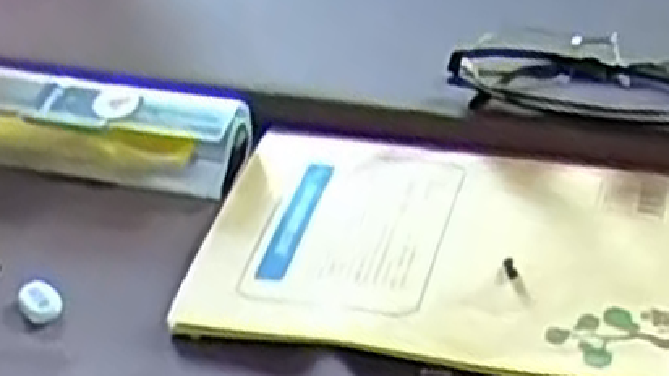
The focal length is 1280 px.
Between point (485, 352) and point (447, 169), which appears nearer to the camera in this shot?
point (485, 352)

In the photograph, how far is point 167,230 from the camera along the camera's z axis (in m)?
0.58

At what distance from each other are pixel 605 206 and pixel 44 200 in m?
0.26

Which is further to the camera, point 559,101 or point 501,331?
point 559,101

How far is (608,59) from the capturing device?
623 millimetres

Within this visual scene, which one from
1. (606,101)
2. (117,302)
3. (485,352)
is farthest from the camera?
(606,101)

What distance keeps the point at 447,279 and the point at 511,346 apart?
0.05 meters

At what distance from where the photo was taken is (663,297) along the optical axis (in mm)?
512

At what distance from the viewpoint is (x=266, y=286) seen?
542 millimetres

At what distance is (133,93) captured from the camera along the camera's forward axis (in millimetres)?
622

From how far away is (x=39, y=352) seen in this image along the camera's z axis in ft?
1.75

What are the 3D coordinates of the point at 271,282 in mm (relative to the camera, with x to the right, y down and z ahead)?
(-26, 40, 543)

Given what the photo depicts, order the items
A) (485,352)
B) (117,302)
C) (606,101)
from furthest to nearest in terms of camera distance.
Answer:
(606,101), (117,302), (485,352)

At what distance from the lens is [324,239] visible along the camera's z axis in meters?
0.56

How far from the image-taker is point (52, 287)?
555mm

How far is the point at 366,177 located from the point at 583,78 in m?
0.12

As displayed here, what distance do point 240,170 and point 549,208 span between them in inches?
5.98

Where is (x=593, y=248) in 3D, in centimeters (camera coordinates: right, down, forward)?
(11.1, 2.6, 54.3)

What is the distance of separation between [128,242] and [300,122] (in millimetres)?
105

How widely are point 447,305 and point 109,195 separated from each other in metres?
0.18

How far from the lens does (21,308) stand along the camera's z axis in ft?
1.80

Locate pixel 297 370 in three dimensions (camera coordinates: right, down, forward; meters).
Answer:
(-0.015, 0.072, 0.510)

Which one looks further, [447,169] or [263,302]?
[447,169]
